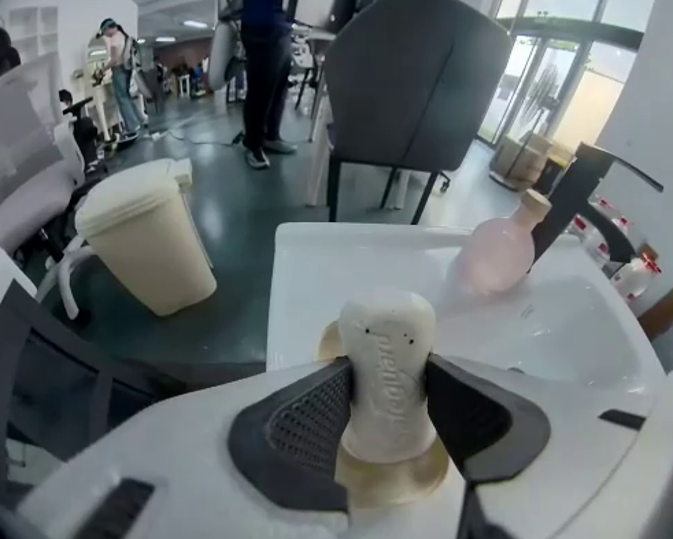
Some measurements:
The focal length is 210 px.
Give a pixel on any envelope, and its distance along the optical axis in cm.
No envelope in view
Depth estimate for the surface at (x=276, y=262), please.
18.5 cm
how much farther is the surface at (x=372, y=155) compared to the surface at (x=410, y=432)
39.5 cm
